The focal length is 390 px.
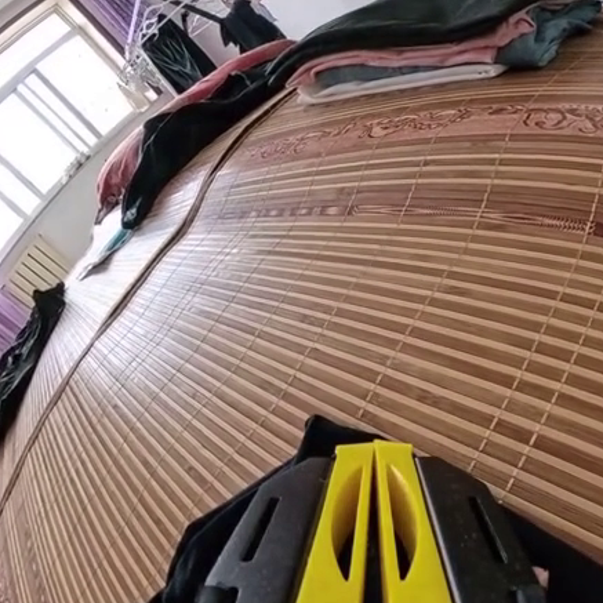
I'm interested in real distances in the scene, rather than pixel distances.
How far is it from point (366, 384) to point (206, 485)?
0.146m

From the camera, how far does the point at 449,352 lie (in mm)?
228

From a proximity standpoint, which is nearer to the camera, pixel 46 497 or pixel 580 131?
pixel 580 131

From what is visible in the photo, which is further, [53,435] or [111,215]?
[111,215]

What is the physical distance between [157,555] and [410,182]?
1.280 feet

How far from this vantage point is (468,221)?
299 mm

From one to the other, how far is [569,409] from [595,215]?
150 mm

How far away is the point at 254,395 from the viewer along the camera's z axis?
1.005 ft

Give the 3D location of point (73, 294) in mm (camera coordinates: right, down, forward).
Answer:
(-716, -71, 1170)

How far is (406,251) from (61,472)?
1.615 feet

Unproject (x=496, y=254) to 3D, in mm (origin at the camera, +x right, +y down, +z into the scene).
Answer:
(135, -41, 262)

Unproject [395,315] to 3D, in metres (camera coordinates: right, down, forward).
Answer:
(0.066, 0.008, 0.276)

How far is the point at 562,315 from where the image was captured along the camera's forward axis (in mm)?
200

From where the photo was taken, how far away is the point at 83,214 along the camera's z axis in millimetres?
4222

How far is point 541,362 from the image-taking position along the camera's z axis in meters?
0.189

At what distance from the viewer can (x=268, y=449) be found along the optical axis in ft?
0.852

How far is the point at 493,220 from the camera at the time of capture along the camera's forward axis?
0.285 metres

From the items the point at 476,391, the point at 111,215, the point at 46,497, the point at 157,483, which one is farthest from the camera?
the point at 111,215

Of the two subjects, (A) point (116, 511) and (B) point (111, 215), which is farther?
(B) point (111, 215)

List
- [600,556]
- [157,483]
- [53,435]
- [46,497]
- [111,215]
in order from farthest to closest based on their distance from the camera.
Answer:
1. [111,215]
2. [53,435]
3. [46,497]
4. [157,483]
5. [600,556]

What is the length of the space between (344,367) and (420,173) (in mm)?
207

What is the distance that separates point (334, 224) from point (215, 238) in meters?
0.230

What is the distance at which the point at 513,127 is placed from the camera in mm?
313
